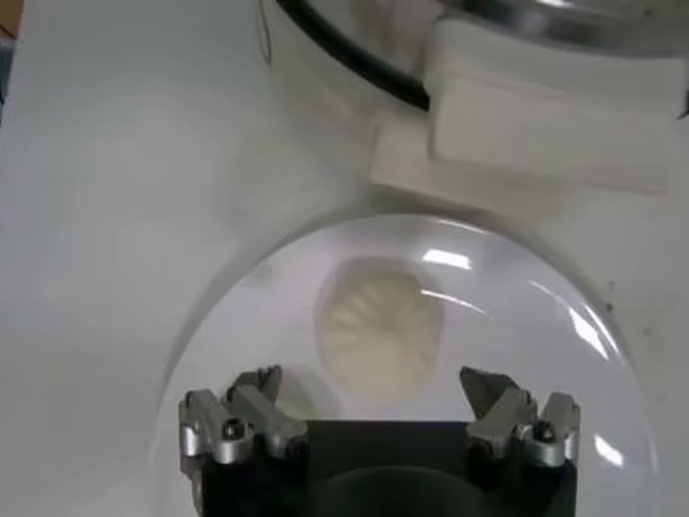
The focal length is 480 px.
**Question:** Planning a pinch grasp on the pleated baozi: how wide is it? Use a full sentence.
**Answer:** The true width of the pleated baozi is 8.5 cm.

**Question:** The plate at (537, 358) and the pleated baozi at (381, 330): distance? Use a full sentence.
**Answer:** The Euclidean distance from the plate to the pleated baozi measures 10.8 cm.

